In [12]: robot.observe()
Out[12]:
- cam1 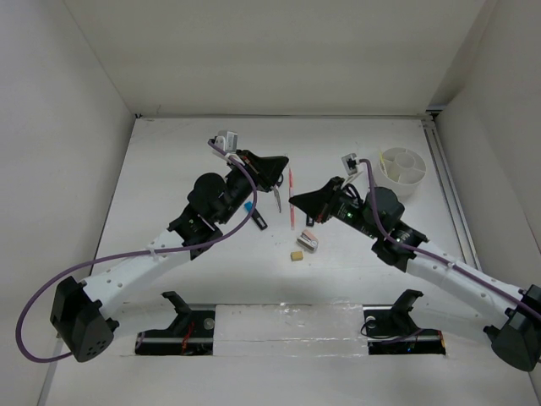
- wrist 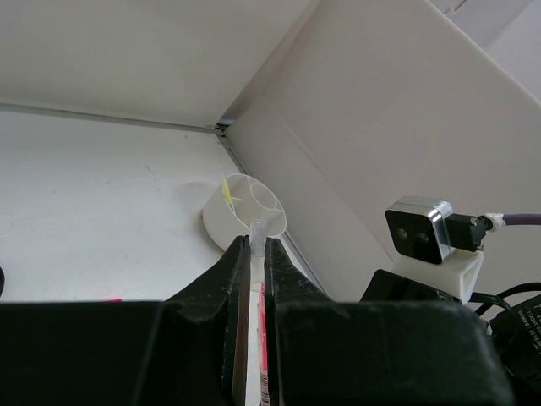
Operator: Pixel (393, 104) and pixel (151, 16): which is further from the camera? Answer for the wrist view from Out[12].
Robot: Pixel (393, 104).
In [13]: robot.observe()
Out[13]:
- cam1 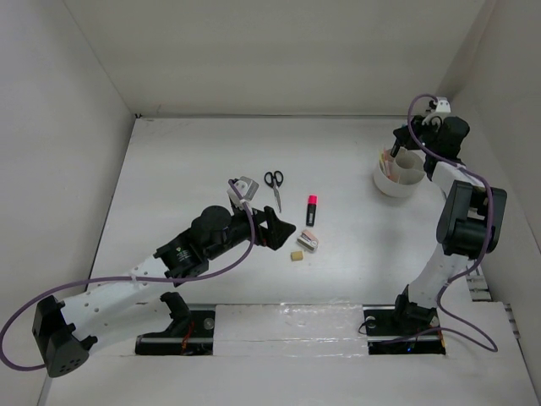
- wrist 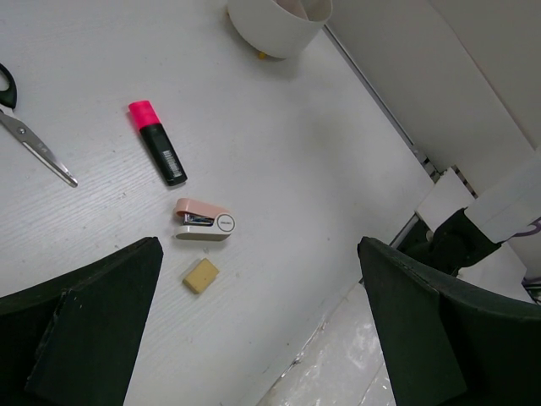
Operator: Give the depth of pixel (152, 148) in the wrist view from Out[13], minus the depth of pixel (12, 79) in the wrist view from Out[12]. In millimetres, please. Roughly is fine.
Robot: -136 millimeters.
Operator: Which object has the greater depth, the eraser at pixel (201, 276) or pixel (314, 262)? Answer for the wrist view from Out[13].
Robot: Pixel (314, 262).
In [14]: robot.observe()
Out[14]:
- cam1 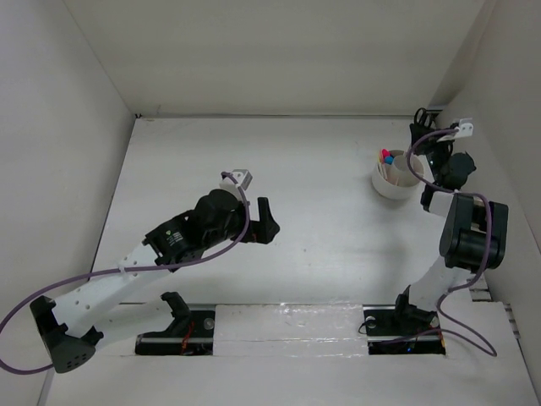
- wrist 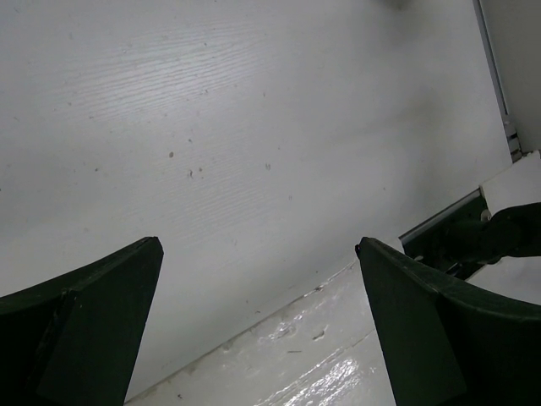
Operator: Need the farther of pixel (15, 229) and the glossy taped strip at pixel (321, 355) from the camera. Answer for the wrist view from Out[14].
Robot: The glossy taped strip at pixel (321, 355).
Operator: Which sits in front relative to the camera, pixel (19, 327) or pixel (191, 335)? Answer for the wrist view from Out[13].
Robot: Pixel (19, 327).
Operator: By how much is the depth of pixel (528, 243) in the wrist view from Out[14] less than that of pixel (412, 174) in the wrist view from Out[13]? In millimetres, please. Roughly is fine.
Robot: 228 millimeters.
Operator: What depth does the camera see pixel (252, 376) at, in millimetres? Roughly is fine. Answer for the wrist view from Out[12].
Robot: Approximately 501 millimeters.
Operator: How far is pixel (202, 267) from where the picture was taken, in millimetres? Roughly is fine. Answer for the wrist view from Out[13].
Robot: Approximately 348 millimeters.
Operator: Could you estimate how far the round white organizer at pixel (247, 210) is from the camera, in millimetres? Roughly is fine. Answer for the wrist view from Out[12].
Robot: Approximately 602 millimeters.
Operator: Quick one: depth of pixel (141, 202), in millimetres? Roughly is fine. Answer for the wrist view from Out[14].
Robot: Approximately 323 millimeters.
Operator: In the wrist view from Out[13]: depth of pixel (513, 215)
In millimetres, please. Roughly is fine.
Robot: Approximately 366 millimeters.
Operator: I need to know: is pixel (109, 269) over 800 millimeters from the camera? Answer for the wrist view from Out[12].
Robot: No.
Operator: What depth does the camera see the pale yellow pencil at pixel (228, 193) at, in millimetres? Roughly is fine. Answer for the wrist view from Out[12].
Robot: Approximately 578 millimeters.
